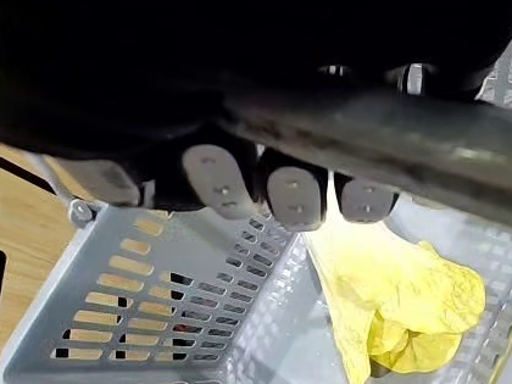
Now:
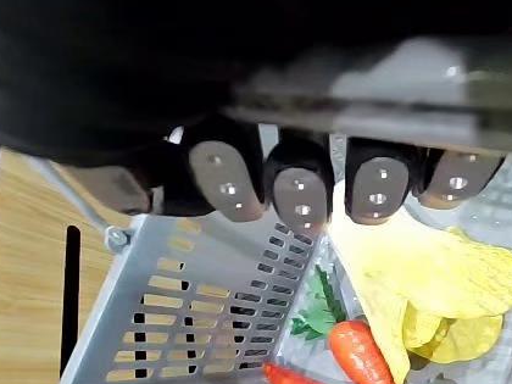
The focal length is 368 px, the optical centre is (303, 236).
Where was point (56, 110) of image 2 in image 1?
on the gripper
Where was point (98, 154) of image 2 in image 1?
on the gripper
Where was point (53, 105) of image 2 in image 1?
on the gripper
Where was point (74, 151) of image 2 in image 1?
on the gripper
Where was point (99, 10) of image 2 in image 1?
on the gripper
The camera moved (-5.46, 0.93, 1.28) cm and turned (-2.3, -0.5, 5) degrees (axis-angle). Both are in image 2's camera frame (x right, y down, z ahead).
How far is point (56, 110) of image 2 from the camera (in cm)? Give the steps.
In image 1: it moves with the camera, so can't triangulate
Depth by eye ≈ 5.5 cm
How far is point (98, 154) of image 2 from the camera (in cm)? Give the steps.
In image 1: it moves with the camera, so can't triangulate
Depth by eye ≈ 6.5 cm
